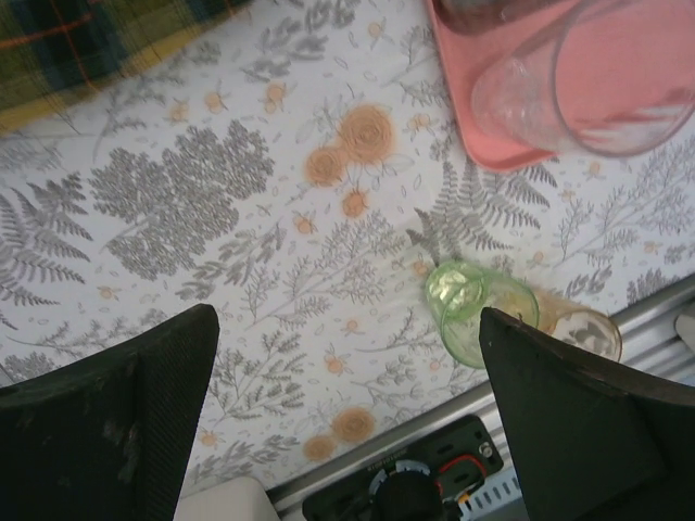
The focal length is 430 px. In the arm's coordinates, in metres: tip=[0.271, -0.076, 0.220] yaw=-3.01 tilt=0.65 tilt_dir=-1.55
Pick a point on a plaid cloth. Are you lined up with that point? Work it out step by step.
Plaid cloth: pixel (66, 49)
Spot straight below the gripper: (328, 228)
Gap right in the image ~ -0.177 m
Gap up in the image ~ 0.130 m
Image right, in the arm's axes = (cos(yaw), sin(yaw)) = (cos(-3.01), sin(-3.01)) = (-0.991, -0.131)
Image up, in the arm's axes = (-sin(yaw), cos(yaw)) = (0.131, -0.991)
Move = gap right * image right + gap up * image up = -0.177 * (-0.991, -0.131) + 0.130 * (0.131, -0.991) = (0.192, -0.106) m
Goal = tip + move = (0.271, -0.076) + (0.192, -0.106) = (0.463, -0.182) m
Length of the move = sqrt(0.192**2 + (-0.106)**2) = 0.219 m
Lined up (within 0.02 m)? 0.219 >= 0.02, so no
